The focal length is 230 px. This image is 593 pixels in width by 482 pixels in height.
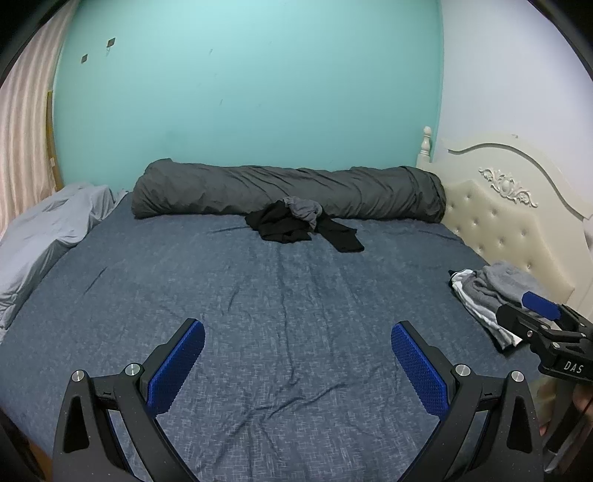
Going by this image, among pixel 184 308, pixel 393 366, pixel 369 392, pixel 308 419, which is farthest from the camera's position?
pixel 184 308

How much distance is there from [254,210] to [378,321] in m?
0.735

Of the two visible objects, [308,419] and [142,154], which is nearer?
[308,419]

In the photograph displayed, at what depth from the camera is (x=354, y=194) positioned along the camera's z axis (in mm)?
1120

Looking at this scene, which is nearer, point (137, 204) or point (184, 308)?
point (184, 308)

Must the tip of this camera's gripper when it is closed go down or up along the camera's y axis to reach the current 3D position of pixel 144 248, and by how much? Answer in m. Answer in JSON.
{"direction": "up", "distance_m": 0.052}

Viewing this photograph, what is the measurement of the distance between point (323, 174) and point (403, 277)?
72.0cm

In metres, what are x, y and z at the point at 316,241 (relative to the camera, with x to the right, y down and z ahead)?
(0.079, -0.048, 0.949)

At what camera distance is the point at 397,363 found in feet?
1.570

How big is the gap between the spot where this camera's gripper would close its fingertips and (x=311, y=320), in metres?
0.482

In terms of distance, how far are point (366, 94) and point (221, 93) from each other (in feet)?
2.767

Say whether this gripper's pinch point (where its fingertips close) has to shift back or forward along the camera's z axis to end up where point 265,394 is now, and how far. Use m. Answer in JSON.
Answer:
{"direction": "forward", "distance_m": 0.277}

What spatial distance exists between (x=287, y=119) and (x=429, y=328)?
121.3 cm

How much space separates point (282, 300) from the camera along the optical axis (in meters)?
0.644

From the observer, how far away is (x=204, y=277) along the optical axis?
0.683 m

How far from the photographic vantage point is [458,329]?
21.61 inches

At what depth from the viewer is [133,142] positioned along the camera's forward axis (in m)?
1.030

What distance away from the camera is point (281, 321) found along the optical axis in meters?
0.574

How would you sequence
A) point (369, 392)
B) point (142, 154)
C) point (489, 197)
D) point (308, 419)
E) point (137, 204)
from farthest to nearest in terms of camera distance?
1. point (142, 154)
2. point (137, 204)
3. point (489, 197)
4. point (369, 392)
5. point (308, 419)

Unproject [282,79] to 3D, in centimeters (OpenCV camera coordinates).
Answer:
(-8.2, -96.8, 100.1)

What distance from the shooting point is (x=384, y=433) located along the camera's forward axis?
32.2 centimetres

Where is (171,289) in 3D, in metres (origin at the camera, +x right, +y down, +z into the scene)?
(-0.382, 0.111, 0.614)

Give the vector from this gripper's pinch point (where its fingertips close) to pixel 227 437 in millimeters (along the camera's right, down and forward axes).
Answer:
(-128, 304, 173)

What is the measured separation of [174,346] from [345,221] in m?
1.091

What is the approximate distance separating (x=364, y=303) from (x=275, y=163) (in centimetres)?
95.6

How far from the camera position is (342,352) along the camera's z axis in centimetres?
51.0

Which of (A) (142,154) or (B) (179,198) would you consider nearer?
(B) (179,198)
